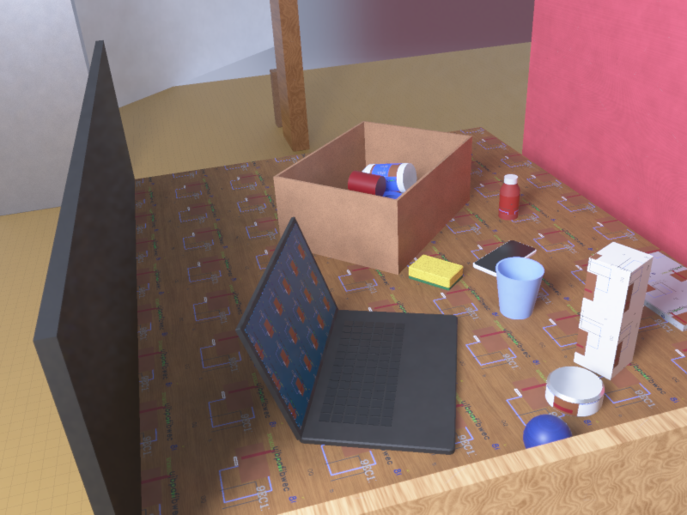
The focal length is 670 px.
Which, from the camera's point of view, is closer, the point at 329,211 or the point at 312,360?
the point at 312,360

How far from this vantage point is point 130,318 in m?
1.202

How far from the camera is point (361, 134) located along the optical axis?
5.732 ft

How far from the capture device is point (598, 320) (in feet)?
3.475

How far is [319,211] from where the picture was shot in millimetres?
1433

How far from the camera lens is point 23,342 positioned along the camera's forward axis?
93.01 inches

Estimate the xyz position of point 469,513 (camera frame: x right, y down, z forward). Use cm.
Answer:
(10.6, 21.6, 56.6)

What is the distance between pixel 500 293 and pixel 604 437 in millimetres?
661

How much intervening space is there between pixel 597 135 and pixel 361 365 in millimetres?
1105

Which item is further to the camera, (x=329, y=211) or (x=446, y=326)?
(x=329, y=211)

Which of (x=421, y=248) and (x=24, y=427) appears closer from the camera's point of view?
(x=421, y=248)

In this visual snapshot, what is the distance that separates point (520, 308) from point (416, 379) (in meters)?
0.267

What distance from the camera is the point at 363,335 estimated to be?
1.204m

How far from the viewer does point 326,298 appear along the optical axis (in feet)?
4.060

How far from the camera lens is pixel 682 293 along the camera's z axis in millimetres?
1267

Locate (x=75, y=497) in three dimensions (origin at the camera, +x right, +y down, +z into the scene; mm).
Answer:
(-696, 625, 1747)

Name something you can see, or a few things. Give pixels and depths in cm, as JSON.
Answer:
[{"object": "sponge", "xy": [435, 272], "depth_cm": 134.8}, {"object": "cylinder", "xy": [367, 183], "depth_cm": 145.2}, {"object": "laptop", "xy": [349, 361], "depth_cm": 114.1}, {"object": "phone", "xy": [501, 253], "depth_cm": 143.8}]

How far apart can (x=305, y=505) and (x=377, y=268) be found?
0.620 meters
